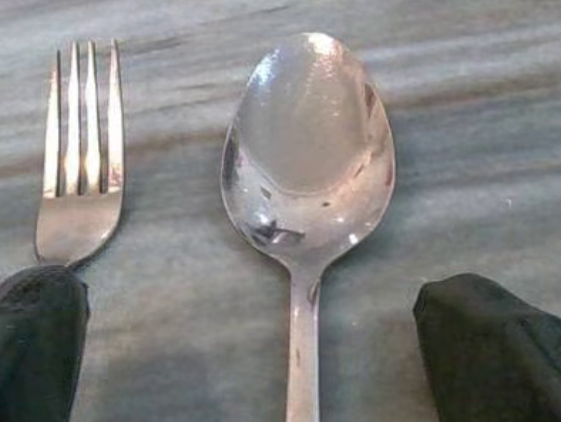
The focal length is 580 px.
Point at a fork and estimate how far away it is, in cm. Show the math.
Pixel: (81, 184)
Opposite edges: (46, 148), (123, 155)
Size in the image = sqrt((123 - 46)**2 + (155 - 148)**2) = 77 px
Actual size ~ 2.2 cm
Distance = focal length * actual size / size in the image = 580 * 2.2 / 77 = 16.6 cm
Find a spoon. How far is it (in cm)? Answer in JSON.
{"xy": [309, 166], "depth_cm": 12.1}
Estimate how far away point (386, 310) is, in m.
0.109
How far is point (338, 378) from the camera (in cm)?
10.1
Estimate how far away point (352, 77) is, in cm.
12.6
